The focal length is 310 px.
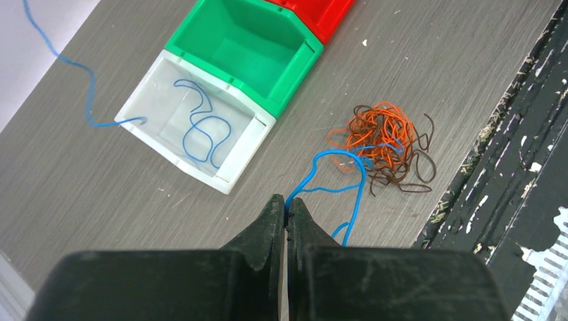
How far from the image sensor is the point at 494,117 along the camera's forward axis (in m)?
0.37

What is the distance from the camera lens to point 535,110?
356 millimetres

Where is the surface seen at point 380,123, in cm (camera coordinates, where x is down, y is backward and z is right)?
(-4.4, -36.1, 11.5)

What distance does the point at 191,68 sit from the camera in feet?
1.32

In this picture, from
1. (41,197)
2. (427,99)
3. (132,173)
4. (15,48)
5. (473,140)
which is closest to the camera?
(473,140)

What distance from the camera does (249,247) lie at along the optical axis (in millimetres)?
82

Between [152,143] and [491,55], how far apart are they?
450 mm

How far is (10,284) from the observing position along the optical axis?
497 millimetres

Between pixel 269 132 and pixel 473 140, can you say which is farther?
pixel 269 132

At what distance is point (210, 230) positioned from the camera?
1.388ft

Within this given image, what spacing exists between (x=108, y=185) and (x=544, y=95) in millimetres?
620

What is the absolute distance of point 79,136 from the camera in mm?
529

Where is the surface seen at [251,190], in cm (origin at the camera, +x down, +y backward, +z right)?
(4.1, -42.3, -4.5)

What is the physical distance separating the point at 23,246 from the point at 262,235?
59.9cm

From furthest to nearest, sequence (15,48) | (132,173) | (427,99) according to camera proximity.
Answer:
(15,48) → (132,173) → (427,99)

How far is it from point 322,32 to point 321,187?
209 mm

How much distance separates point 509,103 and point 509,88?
21 millimetres

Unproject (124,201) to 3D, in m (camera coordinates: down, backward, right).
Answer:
(0.063, -0.472, -0.247)

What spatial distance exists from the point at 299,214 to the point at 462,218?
313 millimetres

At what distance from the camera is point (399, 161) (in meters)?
0.36

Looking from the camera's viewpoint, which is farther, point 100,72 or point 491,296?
point 100,72

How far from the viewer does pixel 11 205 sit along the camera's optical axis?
1.734 feet
